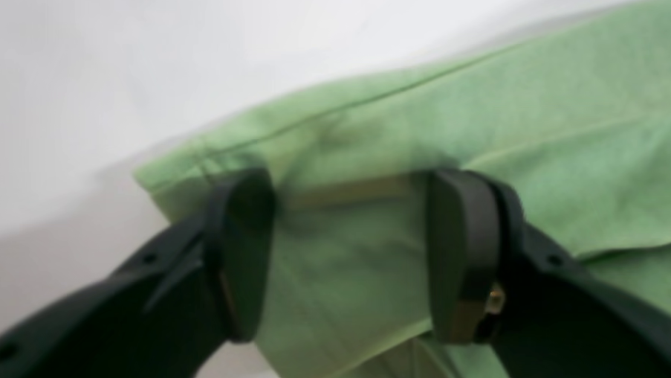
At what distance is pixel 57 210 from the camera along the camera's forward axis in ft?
0.400

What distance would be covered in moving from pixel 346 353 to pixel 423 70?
83 mm

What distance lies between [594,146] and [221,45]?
0.345ft

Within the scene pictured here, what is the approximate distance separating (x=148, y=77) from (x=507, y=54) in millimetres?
96

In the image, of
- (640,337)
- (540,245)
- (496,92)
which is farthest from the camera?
(496,92)

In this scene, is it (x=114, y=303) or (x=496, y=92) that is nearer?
(x=114, y=303)

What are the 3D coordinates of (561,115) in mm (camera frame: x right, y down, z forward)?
(63, -20, 111)

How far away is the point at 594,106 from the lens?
0.111 meters

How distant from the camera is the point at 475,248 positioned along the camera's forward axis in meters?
0.077

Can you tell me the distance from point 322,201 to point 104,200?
63mm

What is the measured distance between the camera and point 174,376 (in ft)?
0.252

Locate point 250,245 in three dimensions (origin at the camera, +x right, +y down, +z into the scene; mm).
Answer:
(-20, 14, 98)

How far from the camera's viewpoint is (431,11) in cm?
10.9

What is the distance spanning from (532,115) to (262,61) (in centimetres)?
7.5

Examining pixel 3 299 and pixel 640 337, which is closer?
pixel 640 337

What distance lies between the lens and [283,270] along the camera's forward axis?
118mm

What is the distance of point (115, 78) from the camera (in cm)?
11.3

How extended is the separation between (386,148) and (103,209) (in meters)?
0.083

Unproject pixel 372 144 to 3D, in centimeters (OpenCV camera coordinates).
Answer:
(1.0, -1.2, 11.0)

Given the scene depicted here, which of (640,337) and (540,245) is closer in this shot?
(640,337)

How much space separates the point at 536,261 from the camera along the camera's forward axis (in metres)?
0.074

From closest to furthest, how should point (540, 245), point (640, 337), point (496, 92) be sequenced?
point (640, 337), point (540, 245), point (496, 92)

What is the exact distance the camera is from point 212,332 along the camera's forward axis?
87 mm
